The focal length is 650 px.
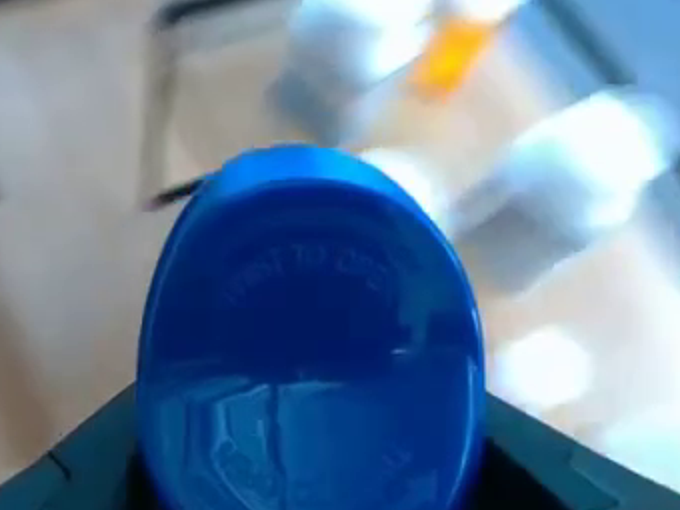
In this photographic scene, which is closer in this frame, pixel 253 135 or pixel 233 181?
pixel 233 181

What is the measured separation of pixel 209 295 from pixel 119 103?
17.35 inches

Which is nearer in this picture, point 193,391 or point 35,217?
point 193,391

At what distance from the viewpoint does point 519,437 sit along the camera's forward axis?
3.24 inches

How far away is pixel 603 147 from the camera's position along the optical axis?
0.259 meters

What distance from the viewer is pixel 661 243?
0.365m

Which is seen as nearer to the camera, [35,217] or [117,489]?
[117,489]

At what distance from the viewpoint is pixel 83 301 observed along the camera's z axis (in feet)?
1.316

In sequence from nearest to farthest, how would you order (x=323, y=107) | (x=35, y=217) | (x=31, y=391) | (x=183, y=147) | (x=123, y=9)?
(x=323, y=107)
(x=31, y=391)
(x=35, y=217)
(x=183, y=147)
(x=123, y=9)

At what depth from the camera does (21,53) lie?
46.6 cm

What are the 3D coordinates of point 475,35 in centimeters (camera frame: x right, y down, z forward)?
(6.2, -10.4, 32.7)

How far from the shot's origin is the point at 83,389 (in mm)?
378

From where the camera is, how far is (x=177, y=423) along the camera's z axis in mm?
72

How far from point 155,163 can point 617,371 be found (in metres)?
0.319

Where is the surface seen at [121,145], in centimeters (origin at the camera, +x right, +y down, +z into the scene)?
(-16.0, -8.1, 45.8)

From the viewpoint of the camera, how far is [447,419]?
7.7 centimetres

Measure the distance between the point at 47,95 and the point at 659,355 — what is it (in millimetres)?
420

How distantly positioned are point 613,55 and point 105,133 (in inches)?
72.35

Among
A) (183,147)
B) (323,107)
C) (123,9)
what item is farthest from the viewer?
(123,9)

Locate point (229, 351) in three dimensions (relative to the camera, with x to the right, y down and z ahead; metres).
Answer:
(-0.013, 0.011, 0.076)

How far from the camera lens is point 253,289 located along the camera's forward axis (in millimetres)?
76

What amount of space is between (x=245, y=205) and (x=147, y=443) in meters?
0.030
